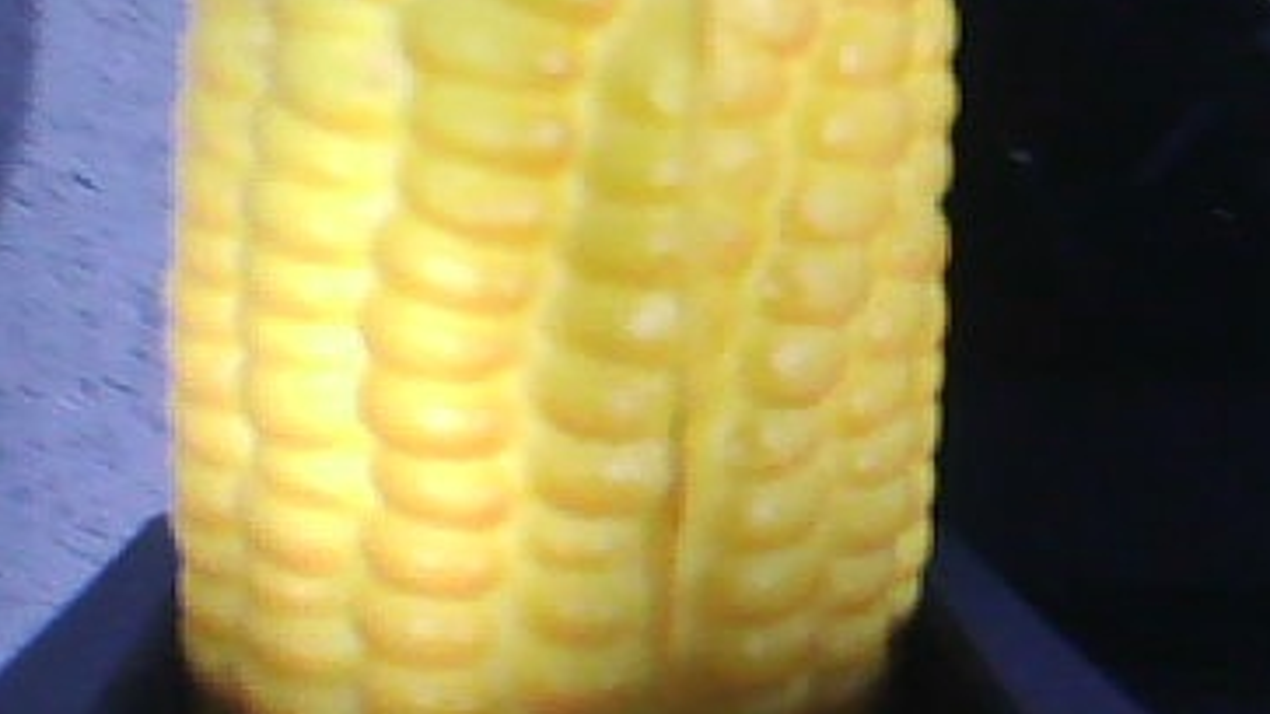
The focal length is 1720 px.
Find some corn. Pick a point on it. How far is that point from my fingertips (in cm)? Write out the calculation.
Where the fingertips would meet: pixel (561, 642), depth ≈ 12.0 cm
Corn: pixel (568, 61), depth ≈ 8.3 cm
Forward = object depth - fingertip depth = 8.3 - 12.0 = -3.7 cm
Right of the fingertips ≈ 0.0 cm
Down from the fingertips ≈ -3.7 cm
Total distance = √(forward² + right² + down²) = √((-3.7)² + 0.0² + (-3.7)²) = 5.2 cm
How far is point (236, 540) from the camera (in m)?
0.09
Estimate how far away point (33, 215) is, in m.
0.33
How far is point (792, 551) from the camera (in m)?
0.09
